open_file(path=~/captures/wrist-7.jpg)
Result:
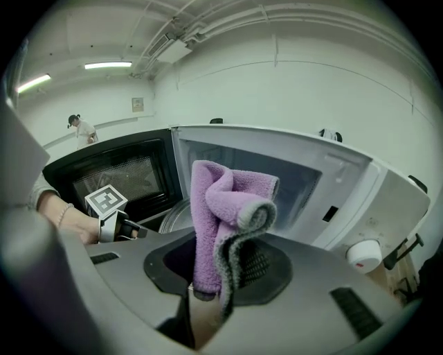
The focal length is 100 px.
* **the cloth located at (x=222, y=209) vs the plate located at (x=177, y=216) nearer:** the cloth
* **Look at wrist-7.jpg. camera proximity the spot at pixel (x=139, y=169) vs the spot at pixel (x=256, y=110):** the spot at pixel (x=139, y=169)
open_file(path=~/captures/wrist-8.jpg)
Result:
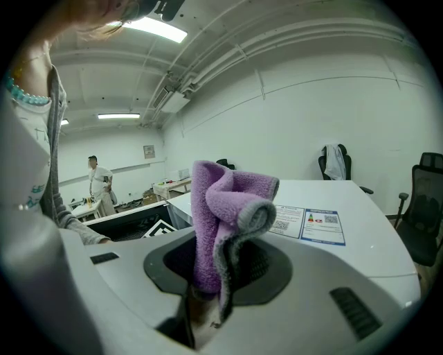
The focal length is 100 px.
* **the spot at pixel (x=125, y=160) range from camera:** 311cm
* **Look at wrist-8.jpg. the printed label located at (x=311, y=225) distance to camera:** 9cm
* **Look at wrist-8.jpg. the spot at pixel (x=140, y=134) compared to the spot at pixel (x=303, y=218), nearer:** the spot at pixel (x=303, y=218)
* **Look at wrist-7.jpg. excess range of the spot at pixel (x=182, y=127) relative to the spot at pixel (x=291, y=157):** 11cm
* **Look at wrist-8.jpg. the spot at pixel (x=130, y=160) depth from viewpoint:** 326cm
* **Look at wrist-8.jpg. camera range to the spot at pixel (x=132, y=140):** 323cm
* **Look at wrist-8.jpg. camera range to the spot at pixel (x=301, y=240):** 8cm
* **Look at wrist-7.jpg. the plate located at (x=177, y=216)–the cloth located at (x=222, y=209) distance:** 23cm
